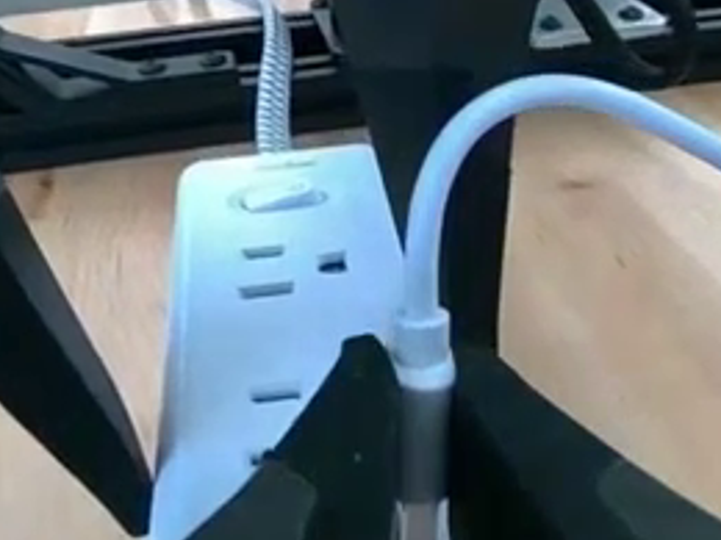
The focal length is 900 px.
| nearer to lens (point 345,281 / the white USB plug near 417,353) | The white USB plug near 417,353 |
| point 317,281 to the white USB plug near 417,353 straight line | 7.5 centimetres |
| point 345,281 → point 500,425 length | 8.9 centimetres |
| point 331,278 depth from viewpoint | 17.0 centimetres |
